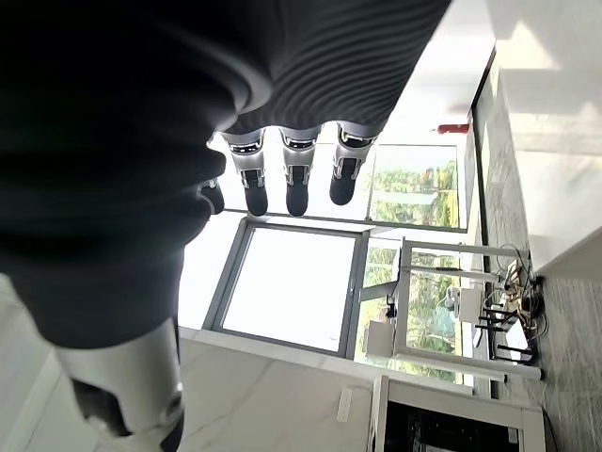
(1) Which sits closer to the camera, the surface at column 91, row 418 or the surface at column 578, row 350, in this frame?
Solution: The surface at column 91, row 418
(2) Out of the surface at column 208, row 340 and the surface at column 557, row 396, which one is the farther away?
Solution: The surface at column 208, row 340
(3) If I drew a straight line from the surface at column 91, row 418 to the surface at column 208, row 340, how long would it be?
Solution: 172.4 cm
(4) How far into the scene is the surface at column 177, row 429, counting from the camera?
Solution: 9.5 cm
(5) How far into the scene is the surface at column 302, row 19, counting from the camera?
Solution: 5.7 cm
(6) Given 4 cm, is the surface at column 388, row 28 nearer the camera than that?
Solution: No
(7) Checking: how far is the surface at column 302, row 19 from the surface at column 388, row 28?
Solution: 2.1 cm
